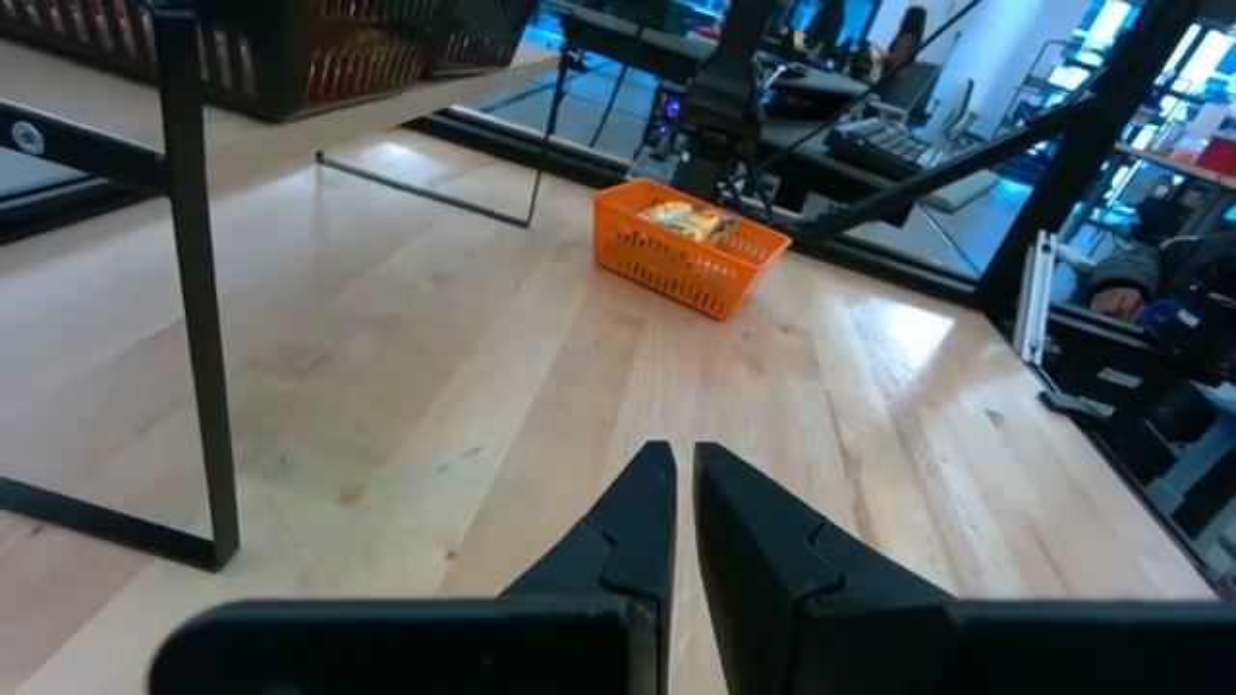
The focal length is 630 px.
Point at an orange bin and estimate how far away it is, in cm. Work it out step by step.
Location: (705, 273)
Opposite edges: (594, 212), (757, 279)
Size in pixels = √((757 - 594)² + (279 - 212)²) = 176 px
Physical size ≈ 14.5 cm
Distance from the camera = focal length × physical size / size in pixels = 630 × 14.5 / 176 = 51.9 cm
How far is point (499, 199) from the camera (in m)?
0.621
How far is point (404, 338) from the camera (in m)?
0.382
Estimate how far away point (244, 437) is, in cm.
28.5
